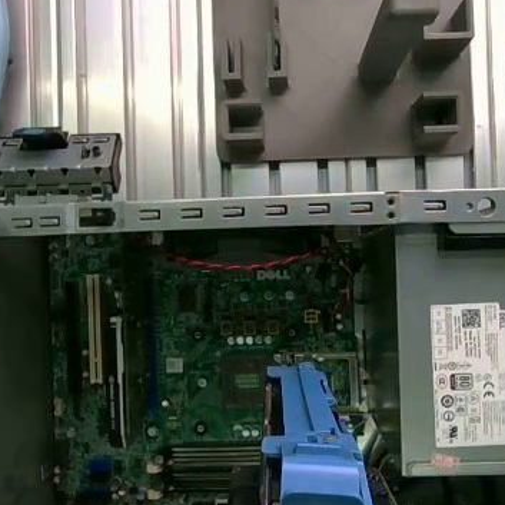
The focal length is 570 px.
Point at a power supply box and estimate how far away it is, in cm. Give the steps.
Location: (474, 374)
Edges: (453, 249), (460, 474)
Span in the image = √((460 − 453)² + (474 − 249)²) = 225 px
Real span ≈ 12.2 cm
Depth = focal length × real span ÷ span in the image = 570 × 12.2 ÷ 225 = 30.9 cm
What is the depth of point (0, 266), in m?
0.360
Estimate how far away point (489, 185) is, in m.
0.459
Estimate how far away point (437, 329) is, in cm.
30.6
